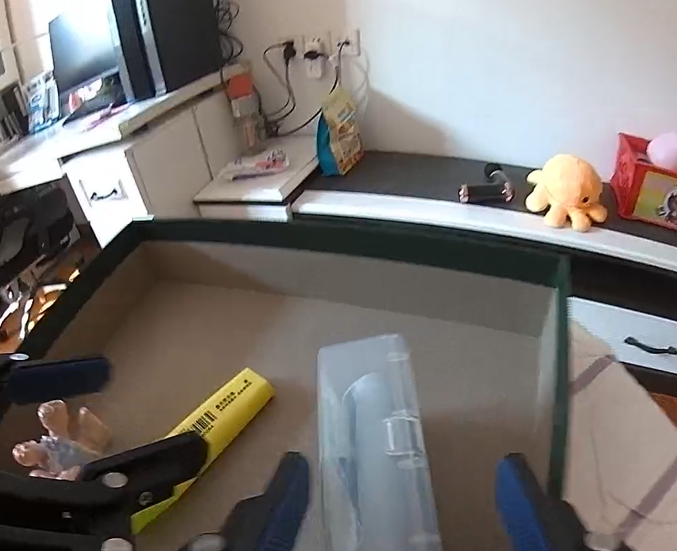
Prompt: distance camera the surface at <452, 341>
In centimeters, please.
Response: Approx. 21.7 cm

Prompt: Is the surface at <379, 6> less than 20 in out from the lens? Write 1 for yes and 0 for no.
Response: 0

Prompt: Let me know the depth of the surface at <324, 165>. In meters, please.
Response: Approx. 1.147 m

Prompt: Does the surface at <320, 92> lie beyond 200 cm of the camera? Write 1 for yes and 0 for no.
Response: 0

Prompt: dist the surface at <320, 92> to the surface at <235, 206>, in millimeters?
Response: Approx. 433 mm

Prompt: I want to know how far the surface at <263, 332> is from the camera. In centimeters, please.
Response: Approx. 24.4 cm

